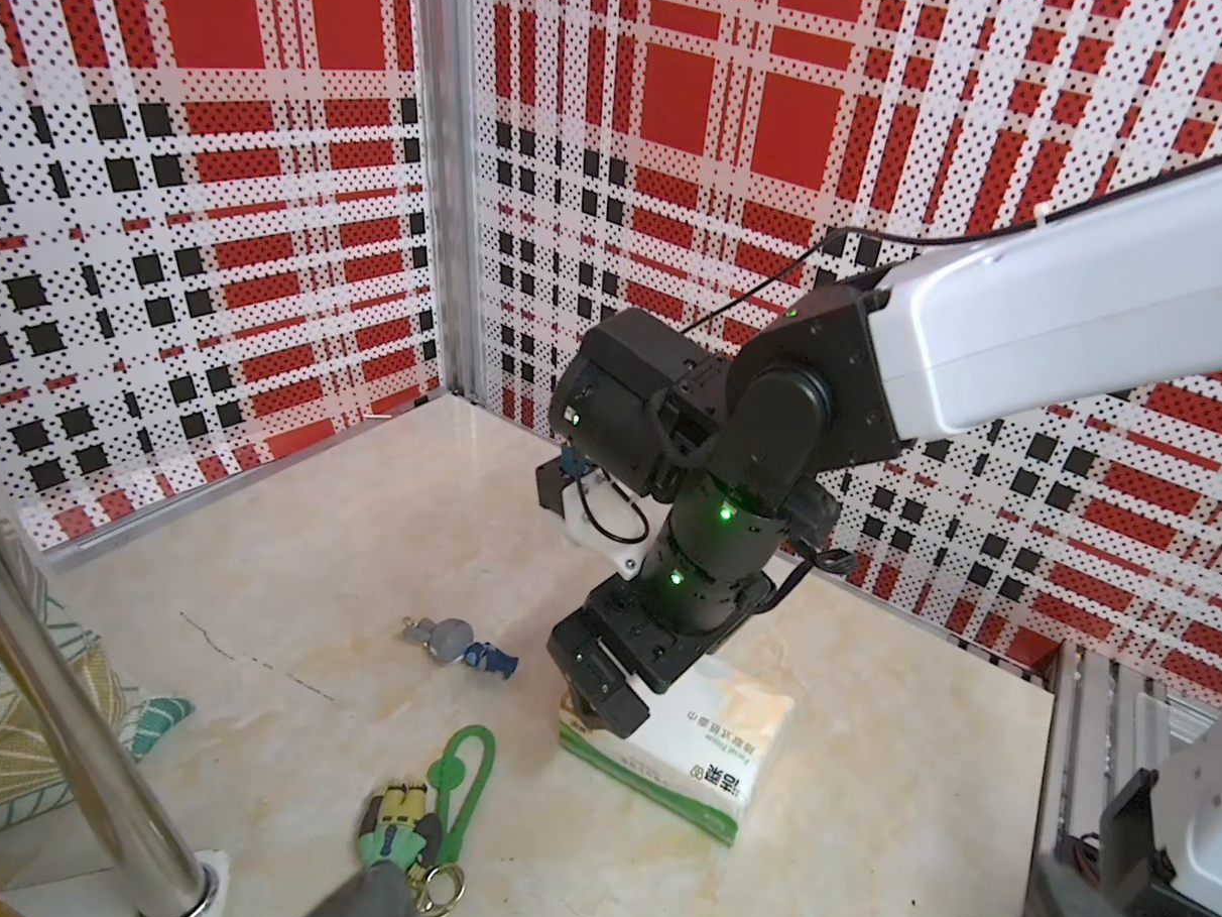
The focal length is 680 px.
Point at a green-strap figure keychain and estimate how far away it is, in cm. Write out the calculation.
Pixel: (415, 839)
Edge pixels: (370, 803), (467, 826)
Apparent size = √((467 - 370)² + (826 - 803)²) = 100 px
Real size ≈ 5.7 cm
Depth = focal length · real size / apparent size = 680 · 5.7 / 100 = 38.8 cm
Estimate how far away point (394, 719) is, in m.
0.46
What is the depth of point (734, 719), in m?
0.44
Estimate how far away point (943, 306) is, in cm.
23.7
